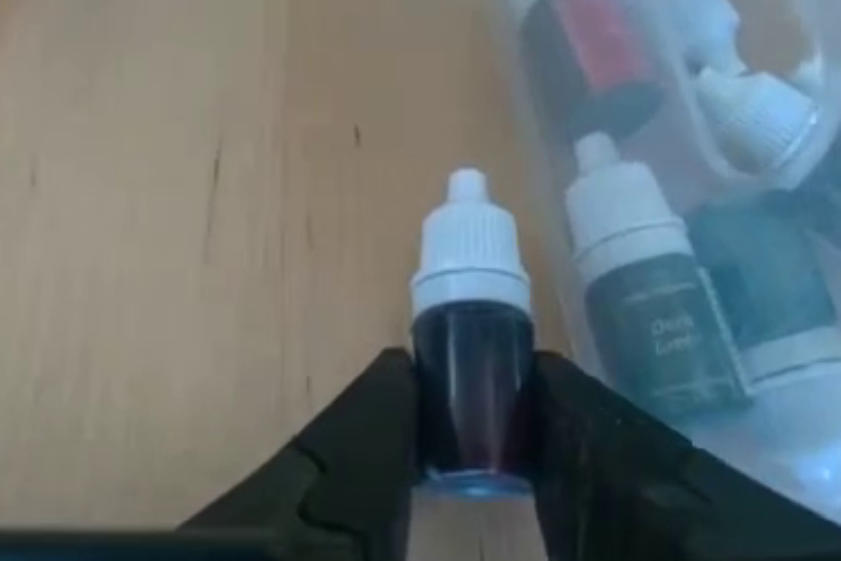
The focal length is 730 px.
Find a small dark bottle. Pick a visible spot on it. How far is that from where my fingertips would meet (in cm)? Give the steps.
Where the fingertips would meet: pixel (472, 403), depth ~ 10.9 cm
Small dark bottle: pixel (591, 73), depth ~ 12.0 cm
Forward = object depth - fingertip depth = 12.0 - 10.9 = 1.1 cm
Right of the fingertips ~ 2.1 cm
Down from the fingertips ~ -5.3 cm
Total distance = sqrt(forward**2 + right**2 + down**2) = sqrt(1.1**2 + 2.1**2 + (-5.3)**2) = 5.8 cm
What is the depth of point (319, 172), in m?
0.12
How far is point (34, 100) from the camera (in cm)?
11.9
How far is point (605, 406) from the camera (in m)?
0.09
